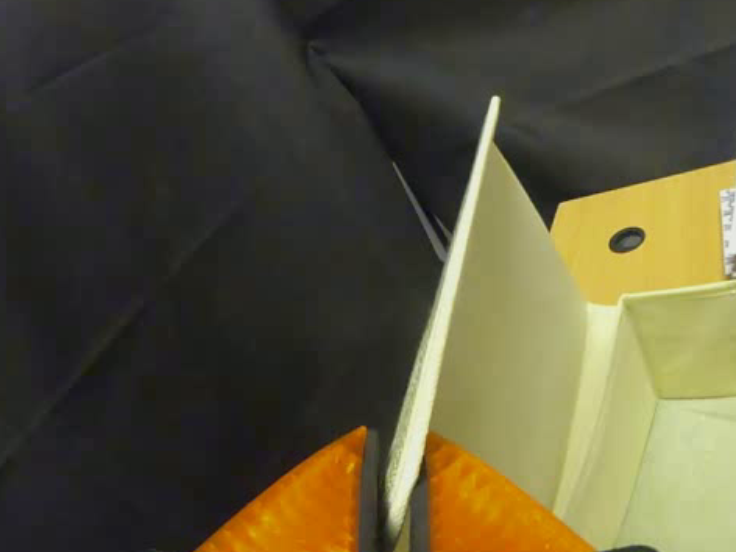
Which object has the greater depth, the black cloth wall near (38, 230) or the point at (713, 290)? The black cloth wall near (38, 230)
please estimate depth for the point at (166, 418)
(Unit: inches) About 25.1 in
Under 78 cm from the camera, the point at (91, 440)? Yes
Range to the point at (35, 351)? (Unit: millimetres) About 516 mm
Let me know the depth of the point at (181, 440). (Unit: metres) About 0.649 m
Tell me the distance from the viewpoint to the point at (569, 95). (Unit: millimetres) About 747 mm
